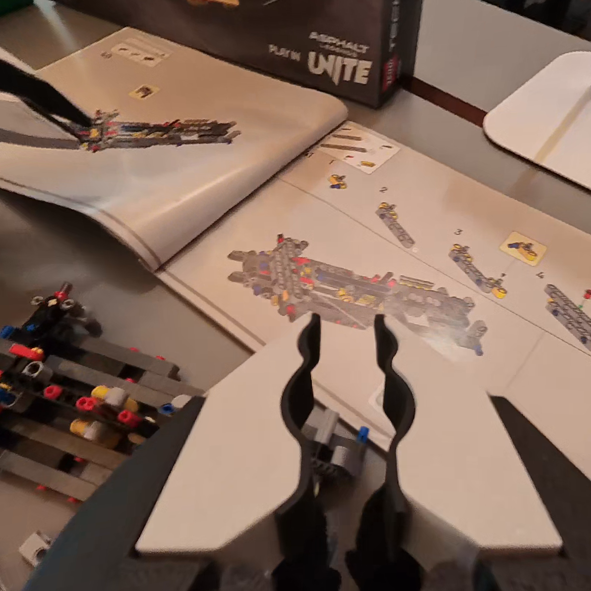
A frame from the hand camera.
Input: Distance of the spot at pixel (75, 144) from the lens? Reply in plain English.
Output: The spot at pixel (75, 144) sits about 23.3 cm away.
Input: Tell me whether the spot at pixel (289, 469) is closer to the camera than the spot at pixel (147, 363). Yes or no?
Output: Yes.
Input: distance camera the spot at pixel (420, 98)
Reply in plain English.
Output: It's roughly 35.0 cm from the lens.
